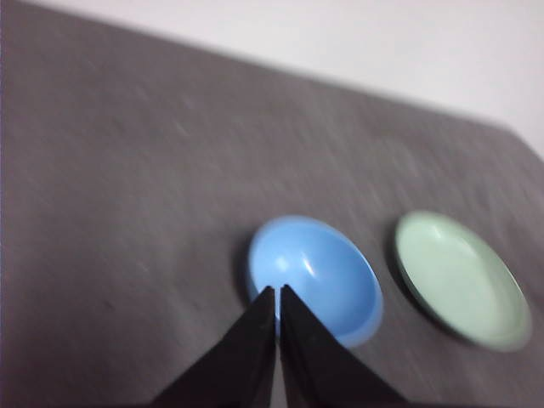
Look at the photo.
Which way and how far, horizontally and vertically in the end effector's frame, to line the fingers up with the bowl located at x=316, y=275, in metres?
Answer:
Go 0.040 metres right and 0.148 metres down.
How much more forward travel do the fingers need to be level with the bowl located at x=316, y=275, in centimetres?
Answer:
Looks like 26.0 centimetres.
